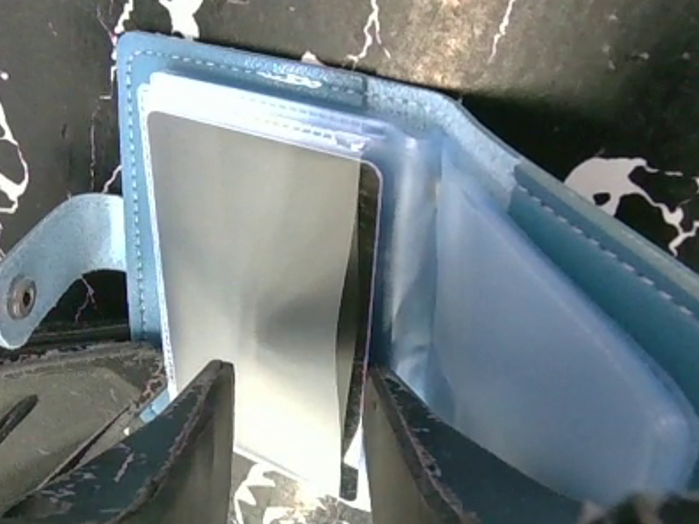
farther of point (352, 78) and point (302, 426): point (302, 426)
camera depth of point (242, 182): 13.5 centimetres
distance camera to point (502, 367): 11.1 centimetres
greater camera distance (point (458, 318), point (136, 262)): point (136, 262)
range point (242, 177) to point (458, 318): 4.9 centimetres
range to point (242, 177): 13.4 centimetres
